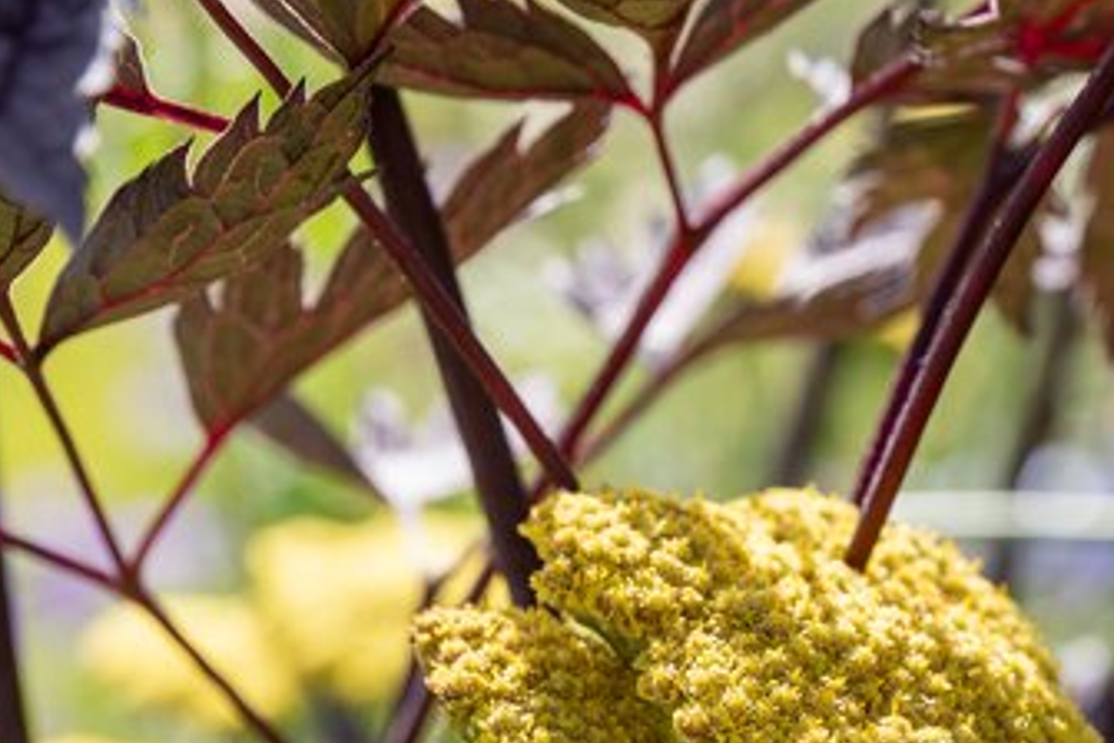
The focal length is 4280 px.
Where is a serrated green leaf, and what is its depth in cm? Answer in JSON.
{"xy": [210, 210], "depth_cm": 44.3}
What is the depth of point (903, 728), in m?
0.439
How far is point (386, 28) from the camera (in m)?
0.453
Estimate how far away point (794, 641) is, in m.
0.441
